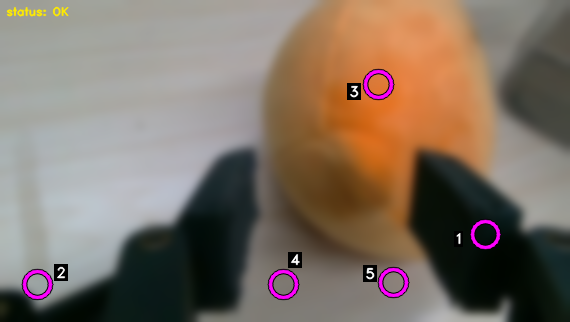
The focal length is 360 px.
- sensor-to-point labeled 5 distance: 7.9 inches
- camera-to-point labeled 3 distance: 5.0 inches
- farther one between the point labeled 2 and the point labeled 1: the point labeled 2
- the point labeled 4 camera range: 7.5 inches
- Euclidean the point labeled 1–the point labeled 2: 7.4 inches
